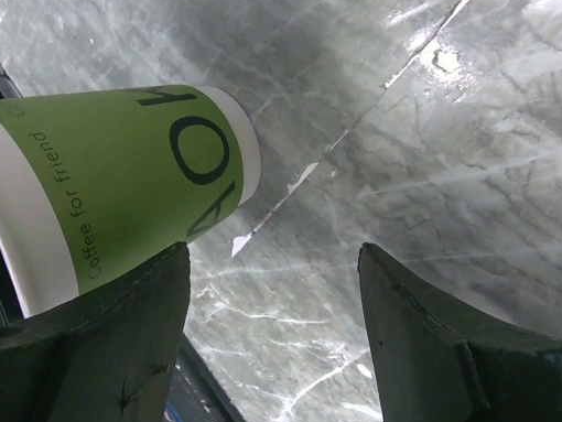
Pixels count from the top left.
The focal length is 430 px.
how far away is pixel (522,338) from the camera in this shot 6.8 cm.
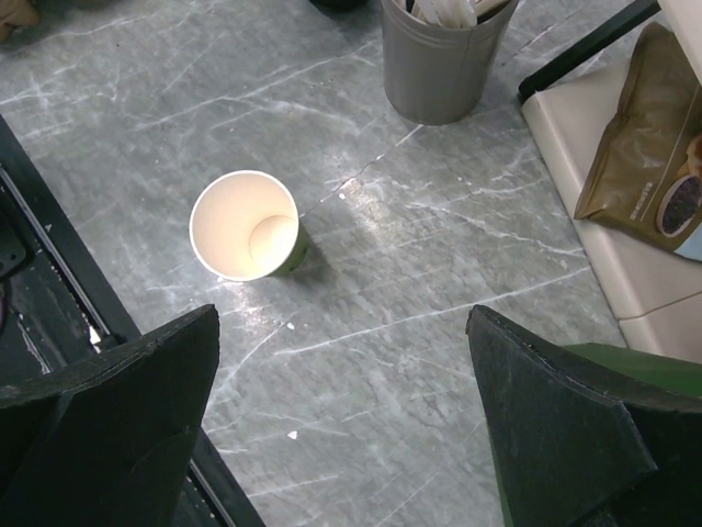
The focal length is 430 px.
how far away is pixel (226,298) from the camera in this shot 44.7 cm.
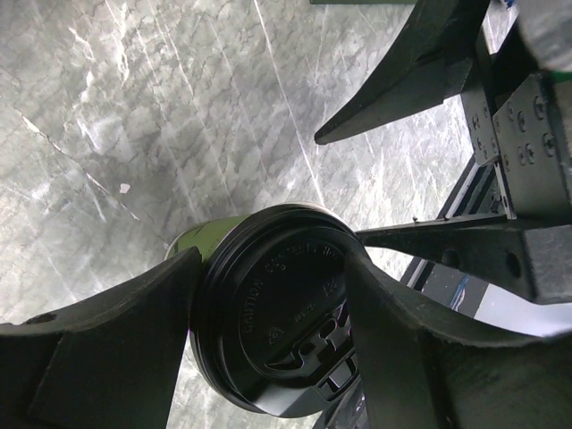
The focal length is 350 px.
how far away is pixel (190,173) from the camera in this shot 23.8 cm.
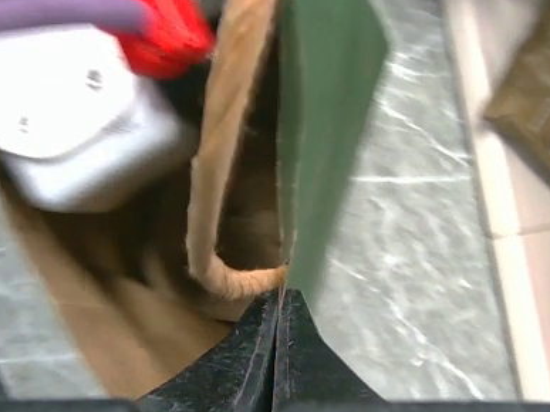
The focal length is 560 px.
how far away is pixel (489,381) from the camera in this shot 47.6 cm.
